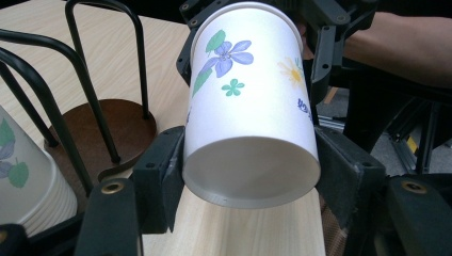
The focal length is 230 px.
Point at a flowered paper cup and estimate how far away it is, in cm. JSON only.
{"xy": [252, 169], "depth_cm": 7.6}
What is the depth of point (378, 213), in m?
0.064
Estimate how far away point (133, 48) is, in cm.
40.3
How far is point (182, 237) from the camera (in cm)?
18.7
